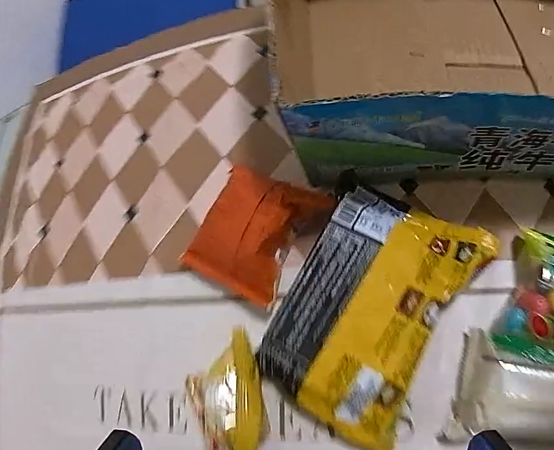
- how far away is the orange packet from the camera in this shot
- 28.9 cm.
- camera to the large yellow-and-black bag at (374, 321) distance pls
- 23.8 cm.
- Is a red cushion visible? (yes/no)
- No.
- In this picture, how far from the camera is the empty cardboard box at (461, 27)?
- 33.4 cm.
